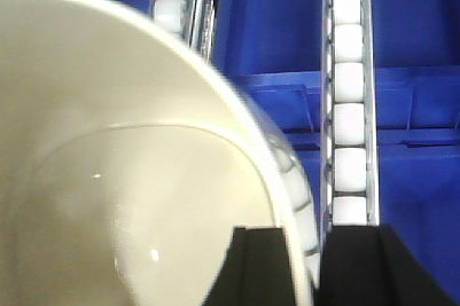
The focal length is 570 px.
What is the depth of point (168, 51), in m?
0.13
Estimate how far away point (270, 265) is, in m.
0.10
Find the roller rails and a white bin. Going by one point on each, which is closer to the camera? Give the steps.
Roller rails: at (345, 51), depth ≈ 43.9 cm
White bin: at (104, 233), depth ≈ 18.0 cm
Comparison: 18.0 < 43.9
Closer: white bin
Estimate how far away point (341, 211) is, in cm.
38.2
